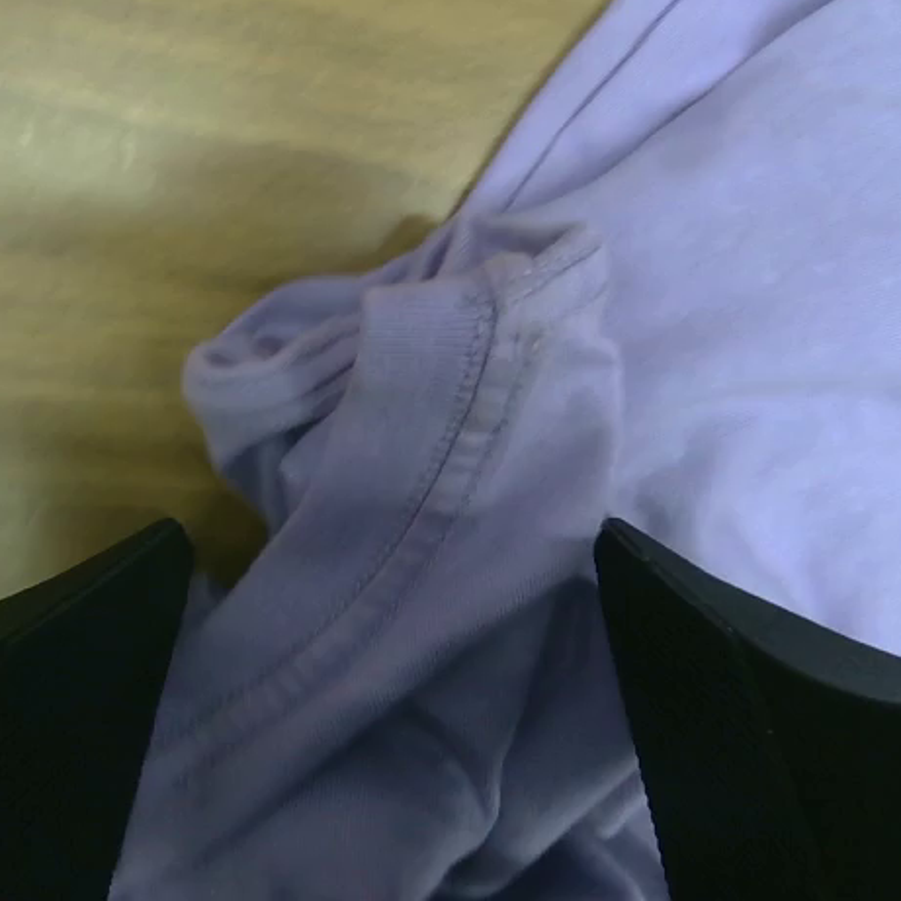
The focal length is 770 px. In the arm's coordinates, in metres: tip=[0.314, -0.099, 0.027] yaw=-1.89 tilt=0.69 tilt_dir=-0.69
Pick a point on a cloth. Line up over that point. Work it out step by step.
Cloth: pixel (724, 313)
Spot straight below the gripper: (386, 537)
Gap right in the picture ≈ 0.067 m
Gap up in the picture ≈ 0.041 m
Picture right, in the arm's axes = (cos(yaw), sin(yaw)) = (cos(-1.89), sin(-1.89)) = (-0.314, -0.949)
Picture up, in the arm's axes = (-sin(yaw), cos(yaw)) = (0.949, -0.314)
Move = gap right × picture right + gap up × picture up = 0.067 × (-0.314, -0.949) + 0.041 × (0.949, -0.314) = (0.018, -0.076) m
Target = tip + move = (0.314, -0.099) + (0.018, -0.076) = (0.332, -0.175) m
Distance to move = √(0.018² + (-0.076)²) = 0.078 m
Lined up already (within 0.02 m)? 0.078 ≥ 0.02, so no
